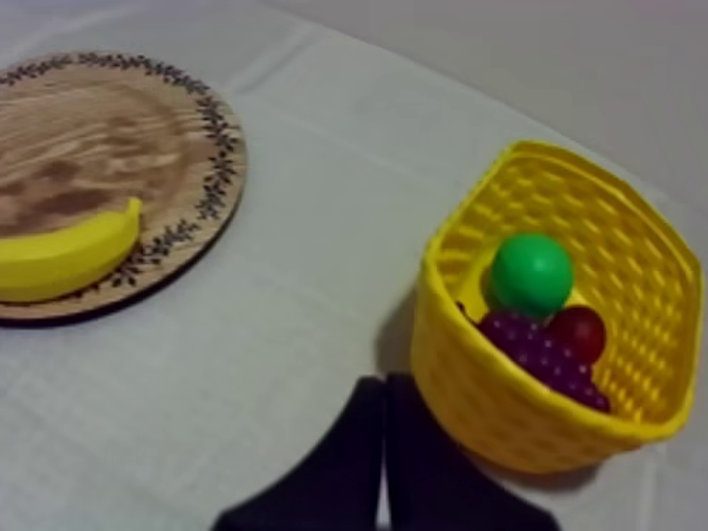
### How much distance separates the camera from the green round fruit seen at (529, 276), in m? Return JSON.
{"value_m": 0.369}

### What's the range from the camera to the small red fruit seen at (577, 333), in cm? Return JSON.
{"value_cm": 35.2}

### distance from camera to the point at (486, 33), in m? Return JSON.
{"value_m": 0.557}

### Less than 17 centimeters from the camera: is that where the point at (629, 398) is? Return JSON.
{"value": false}

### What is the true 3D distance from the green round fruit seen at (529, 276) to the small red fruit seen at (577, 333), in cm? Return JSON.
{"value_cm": 5.3}

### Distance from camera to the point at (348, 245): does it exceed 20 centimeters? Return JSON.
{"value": true}

